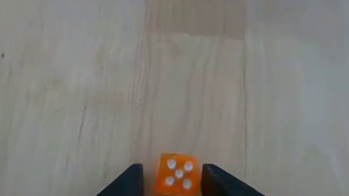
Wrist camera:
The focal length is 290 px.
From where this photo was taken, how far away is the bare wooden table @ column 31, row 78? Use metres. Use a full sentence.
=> The distance between the lens and the bare wooden table @ column 31, row 78 is 0.11 metres.
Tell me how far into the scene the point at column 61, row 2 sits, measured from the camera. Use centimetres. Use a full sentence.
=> Seen from the camera, the point at column 61, row 2 lies at a depth of 13 centimetres.
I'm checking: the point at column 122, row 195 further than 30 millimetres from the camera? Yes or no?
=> yes
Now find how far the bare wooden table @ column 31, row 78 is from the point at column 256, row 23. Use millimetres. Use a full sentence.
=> A straight line from the point at column 256, row 23 to the bare wooden table @ column 31, row 78 would be 105 millimetres long.
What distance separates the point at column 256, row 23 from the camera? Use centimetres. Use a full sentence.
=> Seen from the camera, the point at column 256, row 23 lies at a depth of 15 centimetres.
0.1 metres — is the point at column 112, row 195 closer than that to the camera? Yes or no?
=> yes
